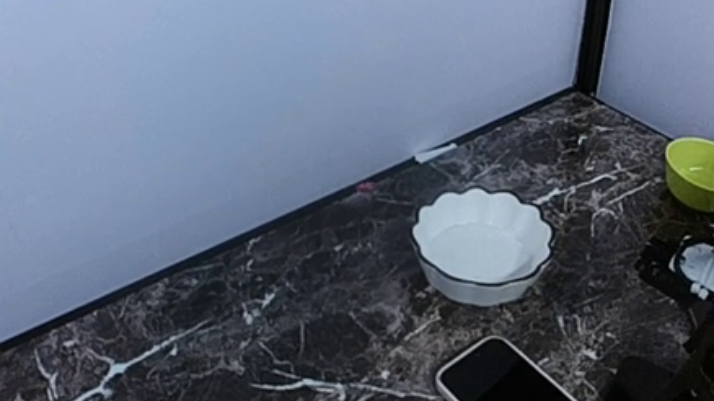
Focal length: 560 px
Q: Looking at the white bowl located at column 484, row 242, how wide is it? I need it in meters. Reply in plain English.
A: Edge to edge, the white bowl located at column 484, row 242 spans 0.131 meters.
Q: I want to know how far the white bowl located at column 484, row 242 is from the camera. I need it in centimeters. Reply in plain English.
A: The depth of the white bowl located at column 484, row 242 is 56.0 centimeters.
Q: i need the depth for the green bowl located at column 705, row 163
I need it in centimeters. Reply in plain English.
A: The depth of the green bowl located at column 705, row 163 is 62.0 centimeters.
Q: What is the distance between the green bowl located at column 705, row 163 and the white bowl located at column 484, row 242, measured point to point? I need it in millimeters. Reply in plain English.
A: The estimated distance from the white bowl located at column 484, row 242 to the green bowl located at column 705, row 163 is 330 millimeters.
